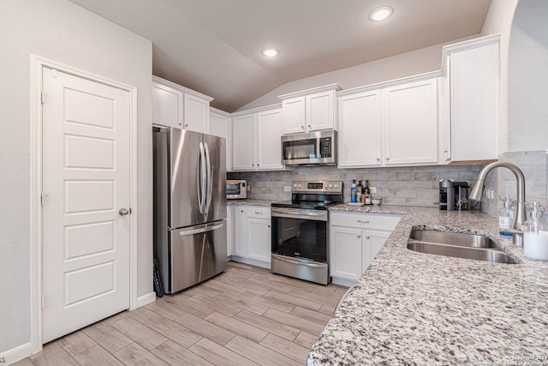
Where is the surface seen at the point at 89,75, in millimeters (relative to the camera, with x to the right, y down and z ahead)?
(-1553, -901, 2121)

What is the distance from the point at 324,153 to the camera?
3.23 m

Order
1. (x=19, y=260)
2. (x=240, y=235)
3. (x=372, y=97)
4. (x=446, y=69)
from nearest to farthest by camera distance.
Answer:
(x=19, y=260) → (x=446, y=69) → (x=372, y=97) → (x=240, y=235)

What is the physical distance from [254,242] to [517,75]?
3.12 metres

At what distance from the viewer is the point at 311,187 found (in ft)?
12.1

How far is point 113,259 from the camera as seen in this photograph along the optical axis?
7.55 feet

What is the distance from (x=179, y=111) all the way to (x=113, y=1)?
119 centimetres

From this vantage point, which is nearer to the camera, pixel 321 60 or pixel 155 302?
pixel 155 302

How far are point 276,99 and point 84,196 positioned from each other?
2962 mm

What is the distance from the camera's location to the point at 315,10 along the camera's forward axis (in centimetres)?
235

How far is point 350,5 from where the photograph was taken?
2271 millimetres

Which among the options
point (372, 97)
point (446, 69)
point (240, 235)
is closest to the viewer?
point (446, 69)

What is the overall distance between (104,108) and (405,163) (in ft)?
10.1

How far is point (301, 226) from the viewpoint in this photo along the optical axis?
3.11 meters

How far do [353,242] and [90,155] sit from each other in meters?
2.71

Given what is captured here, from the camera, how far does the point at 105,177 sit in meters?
2.23

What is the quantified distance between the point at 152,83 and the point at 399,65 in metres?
2.95

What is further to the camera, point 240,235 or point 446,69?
point 240,235

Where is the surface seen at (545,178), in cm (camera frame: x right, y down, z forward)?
(167, -3, 155)

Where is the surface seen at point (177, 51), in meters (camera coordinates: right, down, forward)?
(-1.07, -1.47, 2.81)

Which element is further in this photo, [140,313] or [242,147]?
[242,147]

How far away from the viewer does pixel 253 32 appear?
2688 mm

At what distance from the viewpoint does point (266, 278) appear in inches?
127
